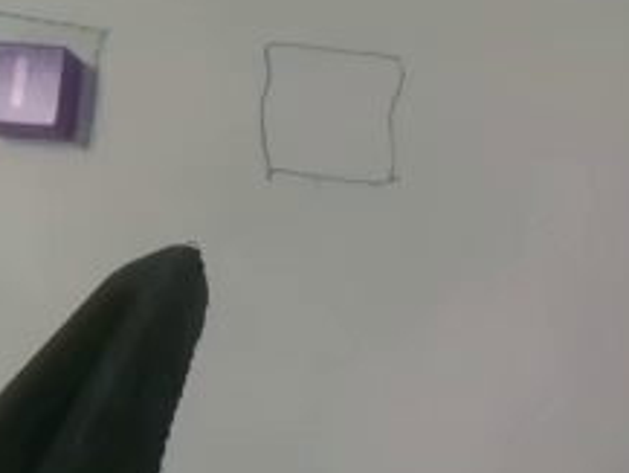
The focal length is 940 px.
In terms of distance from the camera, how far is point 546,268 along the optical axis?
32.9cm

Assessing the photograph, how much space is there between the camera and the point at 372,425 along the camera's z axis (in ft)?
1.083

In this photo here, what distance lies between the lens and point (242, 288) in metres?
0.345

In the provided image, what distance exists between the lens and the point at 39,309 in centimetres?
35.4

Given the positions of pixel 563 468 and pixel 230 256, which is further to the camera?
pixel 230 256

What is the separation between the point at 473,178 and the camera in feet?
1.111

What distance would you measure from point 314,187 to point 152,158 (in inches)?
2.34

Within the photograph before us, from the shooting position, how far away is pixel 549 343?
32.5 cm

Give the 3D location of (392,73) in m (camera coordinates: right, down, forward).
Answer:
(0.030, -0.059, 0.350)

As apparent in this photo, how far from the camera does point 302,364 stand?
33.7cm

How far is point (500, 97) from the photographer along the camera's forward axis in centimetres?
34.2

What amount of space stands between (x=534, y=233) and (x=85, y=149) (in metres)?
0.165

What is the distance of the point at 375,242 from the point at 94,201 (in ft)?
0.335

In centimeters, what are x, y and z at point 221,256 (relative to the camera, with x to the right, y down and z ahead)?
(-3.2, 0.8, 34.8)

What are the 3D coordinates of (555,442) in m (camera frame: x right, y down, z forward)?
(0.084, 0.072, 0.318)

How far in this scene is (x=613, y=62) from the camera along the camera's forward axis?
1.108ft

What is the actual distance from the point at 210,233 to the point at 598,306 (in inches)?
5.57

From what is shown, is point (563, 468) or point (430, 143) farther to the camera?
point (430, 143)

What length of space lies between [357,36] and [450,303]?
0.103 meters

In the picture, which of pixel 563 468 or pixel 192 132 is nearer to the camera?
pixel 563 468

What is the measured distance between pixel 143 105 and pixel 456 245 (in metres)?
0.124
